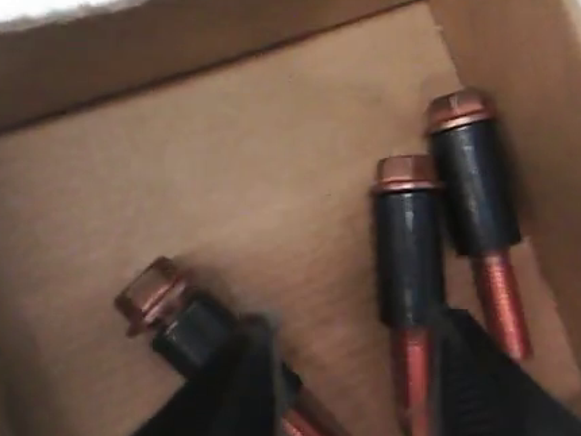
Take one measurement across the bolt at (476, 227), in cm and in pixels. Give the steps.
True size ≈ 1.8 cm
Edge pixels: (451, 233), (516, 220)
Size in pixels = √((516 − 451)² + (233 − 220)²) = 66 px
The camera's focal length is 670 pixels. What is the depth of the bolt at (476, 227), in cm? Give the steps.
Depth = focal length × true size ÷ size in pixels = 670 × 1.8 ÷ 66 = 18.3 cm
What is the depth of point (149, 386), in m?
0.17
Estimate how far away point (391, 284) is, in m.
0.18
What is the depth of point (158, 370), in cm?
17.1
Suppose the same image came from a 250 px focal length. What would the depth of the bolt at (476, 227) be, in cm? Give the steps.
Depth = focal length × true size ÷ size in pixels = 250 × 1.8 ÷ 66 = 6.8 cm
